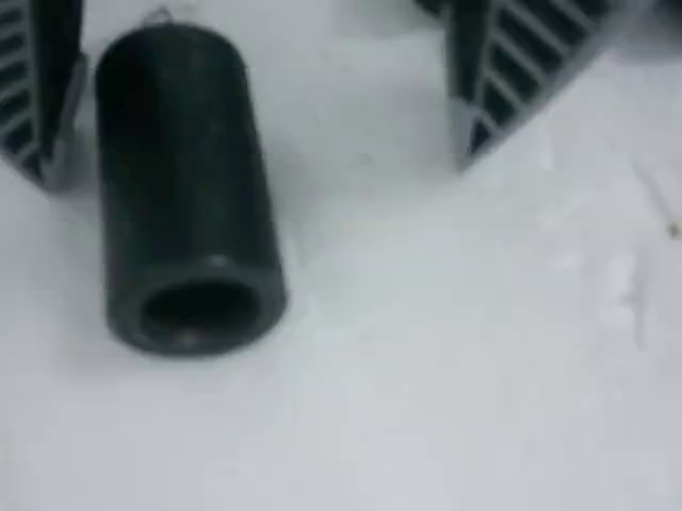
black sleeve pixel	(187, 192)
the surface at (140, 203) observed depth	71mm
